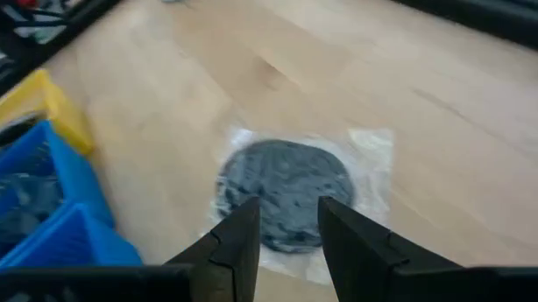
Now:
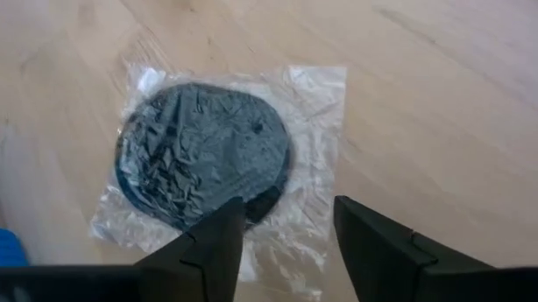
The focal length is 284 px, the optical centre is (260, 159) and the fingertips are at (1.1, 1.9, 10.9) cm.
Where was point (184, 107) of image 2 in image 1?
[271, 157]
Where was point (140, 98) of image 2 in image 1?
[236, 150]
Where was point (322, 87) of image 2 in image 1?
[376, 145]
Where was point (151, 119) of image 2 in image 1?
[245, 165]
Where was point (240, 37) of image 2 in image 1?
[309, 108]
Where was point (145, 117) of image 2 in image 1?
[241, 163]
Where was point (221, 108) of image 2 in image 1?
[300, 159]
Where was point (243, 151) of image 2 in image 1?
[317, 190]
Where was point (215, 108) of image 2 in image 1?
[295, 159]
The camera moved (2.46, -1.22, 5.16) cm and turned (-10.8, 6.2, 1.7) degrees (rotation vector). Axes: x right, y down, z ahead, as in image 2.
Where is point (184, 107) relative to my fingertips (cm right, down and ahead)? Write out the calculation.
In image 1: (271, 157)
Lens distortion: small
Corrected for the turn = (271, 157) rotated by (10.8, -6.2, -1.7) degrees = (239, 103)
Shift in x = 239 - 184 = 55 px
Pixels from centre = 239 - 260 = -21 px
Depth = (focal length * move right - pixels from centre * move ahead) / shift = (284 * 2.46 - (-21) * 5.16) / 55 = (698.64 - (-108.36)) / 55 = 807 / 55 = 14.7 cm
Right of the camera = (x - centre x) * depth / focal length = (184 - 260) * 14.7 / 284 = -3.9 cm
Down from the camera = (y - centre y) * depth / focal length = (107 - 159) * 14.7 / 284 = -2.7 cm
From the fingertips = (right, down, depth) - fingertips = (-3.9, -2.7, 14.7) - (1.1, 1.9, 10.9) = (-5.0, -4.6, 3.8) cm
Between the fingers? no
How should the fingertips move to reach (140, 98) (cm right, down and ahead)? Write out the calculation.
In image 1: (236, 150)
Lens distortion: small
Corrected for the turn = (236, 150) rotated by (10.8, -6.2, -1.7) degrees = (202, 96)
Shift in x = 202 - 140 = 62 px
Pixels from centre = 202 - 260 = -58 px
Depth = (focal length * move right - pixels from centre * move ahead) / shift = (284 * 2.46 - (-58) * 5.16) / 62 = (698.64 - (-299.28)) / 62 = 997.92 / 62 = 16.1 cm
Right of the camera = (x - centre x) * depth / focal length = (140 - 260) * 16.1 / 284 = -6.8 cm
Down from the camera = (y - centre y) * depth / focal length = (98 - 159) * 16.1 / 284 = -3.5 cm
From the fingertips = (right, down, depth) - fingertips = (-6.8, -3.5, 16.1) - (1.1, 1.9, 10.9) = (-7.9, -5.4, 5.2) cm
Between the fingers? no
